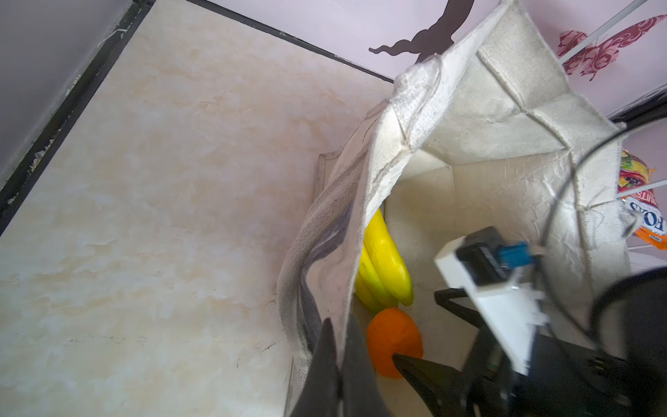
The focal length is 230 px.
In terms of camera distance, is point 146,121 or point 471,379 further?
point 146,121

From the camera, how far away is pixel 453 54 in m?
0.128

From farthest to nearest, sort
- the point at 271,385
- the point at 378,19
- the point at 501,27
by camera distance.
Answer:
the point at 378,19 > the point at 271,385 > the point at 501,27

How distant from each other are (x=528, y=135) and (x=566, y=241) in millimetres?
100

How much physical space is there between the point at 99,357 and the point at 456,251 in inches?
14.02

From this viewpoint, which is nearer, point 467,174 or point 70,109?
point 467,174

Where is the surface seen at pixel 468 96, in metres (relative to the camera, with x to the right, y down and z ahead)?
(0.111, -0.081, 0.196)

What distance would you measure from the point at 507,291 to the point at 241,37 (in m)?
0.552

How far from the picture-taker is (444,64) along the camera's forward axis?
12.4cm

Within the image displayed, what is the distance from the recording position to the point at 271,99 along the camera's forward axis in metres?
0.426

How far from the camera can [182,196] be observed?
31.6cm

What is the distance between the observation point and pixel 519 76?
17.1cm

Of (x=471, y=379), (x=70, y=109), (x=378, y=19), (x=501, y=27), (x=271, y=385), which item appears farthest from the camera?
(x=378, y=19)

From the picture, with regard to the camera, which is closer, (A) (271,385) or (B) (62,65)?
(A) (271,385)

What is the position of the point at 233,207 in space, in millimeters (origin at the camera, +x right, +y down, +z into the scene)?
(-148, 10, 334)

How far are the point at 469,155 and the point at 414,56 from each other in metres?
0.385

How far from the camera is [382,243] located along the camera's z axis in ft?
0.956

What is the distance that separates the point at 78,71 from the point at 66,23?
61 mm

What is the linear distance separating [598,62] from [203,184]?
0.888 m

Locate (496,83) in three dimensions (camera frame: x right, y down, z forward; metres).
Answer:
(0.122, -0.083, 0.177)

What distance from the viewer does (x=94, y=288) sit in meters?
0.253

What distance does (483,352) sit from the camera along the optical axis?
179mm

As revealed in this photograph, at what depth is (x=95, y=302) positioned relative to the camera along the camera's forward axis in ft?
0.820
